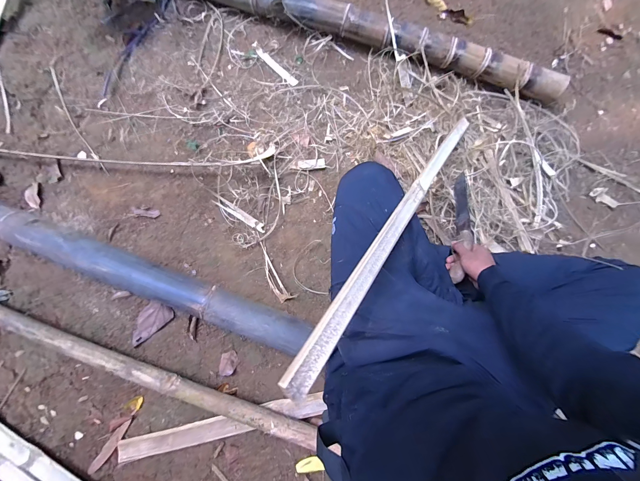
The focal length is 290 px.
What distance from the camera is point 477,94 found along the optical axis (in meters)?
0.856

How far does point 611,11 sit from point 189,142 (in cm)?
157.2

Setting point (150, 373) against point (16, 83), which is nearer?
point (150, 373)

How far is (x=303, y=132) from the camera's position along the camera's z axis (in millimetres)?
845

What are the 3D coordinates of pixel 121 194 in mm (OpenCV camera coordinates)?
(-561, -129, 805)

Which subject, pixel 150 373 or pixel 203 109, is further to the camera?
pixel 203 109

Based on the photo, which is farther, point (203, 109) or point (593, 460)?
point (203, 109)

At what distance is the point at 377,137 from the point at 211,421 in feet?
2.791

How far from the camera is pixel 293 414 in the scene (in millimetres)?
671

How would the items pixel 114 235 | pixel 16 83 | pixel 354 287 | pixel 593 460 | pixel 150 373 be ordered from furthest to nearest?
pixel 16 83 → pixel 114 235 → pixel 150 373 → pixel 354 287 → pixel 593 460

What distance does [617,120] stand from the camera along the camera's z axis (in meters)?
0.910

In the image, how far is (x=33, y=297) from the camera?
74.2 centimetres

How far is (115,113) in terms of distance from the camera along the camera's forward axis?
2.807 feet

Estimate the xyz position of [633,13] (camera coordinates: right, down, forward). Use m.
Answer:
(1.176, -0.850, 1.070)

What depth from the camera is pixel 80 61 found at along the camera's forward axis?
900 millimetres

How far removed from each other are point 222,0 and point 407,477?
122.6 centimetres

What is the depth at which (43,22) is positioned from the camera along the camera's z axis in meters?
0.927

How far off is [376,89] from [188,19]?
25.73 inches

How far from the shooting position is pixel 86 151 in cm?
82.0

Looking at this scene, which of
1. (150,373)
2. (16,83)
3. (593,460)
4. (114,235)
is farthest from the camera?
(16,83)

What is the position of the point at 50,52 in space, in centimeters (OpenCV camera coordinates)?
(-84.9, -59.3, 90.0)

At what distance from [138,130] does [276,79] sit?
1.441ft

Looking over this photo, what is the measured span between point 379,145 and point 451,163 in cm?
21.2
